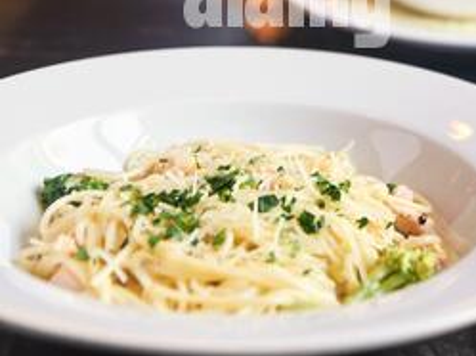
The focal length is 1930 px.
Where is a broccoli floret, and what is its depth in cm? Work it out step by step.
Location: (398, 272)
Edges: (350, 297), (434, 253)
Size in the image = sqrt((434 - 350)^2 + (297 - 253)^2) = 95 px
Real size: about 3.7 cm
Depth = focal length * real size / size in the image = 1930 * 3.7 / 95 = 75.2 cm
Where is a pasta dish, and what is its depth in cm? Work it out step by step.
Location: (234, 230)
Edges: (35, 234), (436, 230)
Size in the image = sqrt((436 - 35)^2 + (234 - 230)^2) = 401 px
Real size: about 15.9 cm
Depth = focal length * real size / size in the image = 1930 * 15.9 / 401 = 76.5 cm
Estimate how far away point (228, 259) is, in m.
0.75
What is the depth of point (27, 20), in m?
1.03
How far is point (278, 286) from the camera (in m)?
0.74
